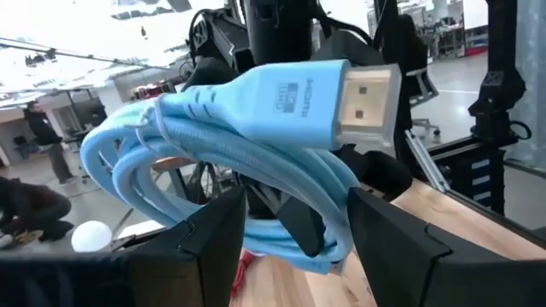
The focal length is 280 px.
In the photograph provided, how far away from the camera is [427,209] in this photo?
0.526 meters

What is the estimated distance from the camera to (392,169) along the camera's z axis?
22.7cm

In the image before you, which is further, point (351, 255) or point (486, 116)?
point (486, 116)

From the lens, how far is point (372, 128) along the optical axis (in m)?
0.084

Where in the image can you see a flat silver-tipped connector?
(358, 94)

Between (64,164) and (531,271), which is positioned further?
(64,164)

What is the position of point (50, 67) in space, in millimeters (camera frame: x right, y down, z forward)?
(-3571, -1405, 4351)

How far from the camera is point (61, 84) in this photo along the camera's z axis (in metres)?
4.464

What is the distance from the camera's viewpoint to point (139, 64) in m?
4.720

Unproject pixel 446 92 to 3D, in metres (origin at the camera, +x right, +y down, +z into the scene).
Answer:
(2.582, -0.952, 4.111)

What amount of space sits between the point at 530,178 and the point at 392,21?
2.221 metres

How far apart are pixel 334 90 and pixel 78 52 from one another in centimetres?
555.3

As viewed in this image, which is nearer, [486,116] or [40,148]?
[486,116]

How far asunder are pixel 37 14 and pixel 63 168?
7.721ft

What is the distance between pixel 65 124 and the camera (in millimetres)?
4578

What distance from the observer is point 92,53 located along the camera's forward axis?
4450 millimetres

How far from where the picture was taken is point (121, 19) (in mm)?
4452

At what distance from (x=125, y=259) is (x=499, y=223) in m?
0.567
